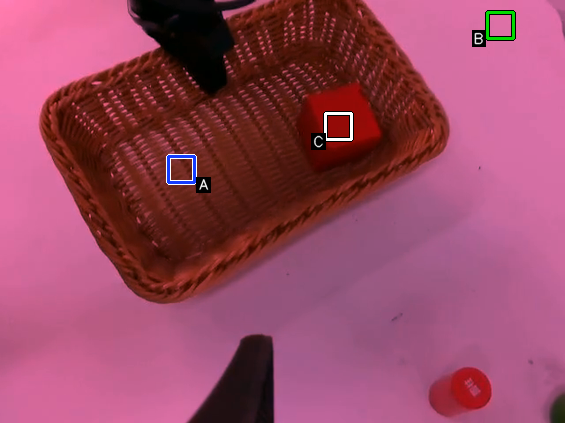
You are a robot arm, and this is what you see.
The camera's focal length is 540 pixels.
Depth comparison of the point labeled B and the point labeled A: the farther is the point labeled B.
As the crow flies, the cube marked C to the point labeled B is 28.2cm.
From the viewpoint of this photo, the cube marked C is 45.5cm away.
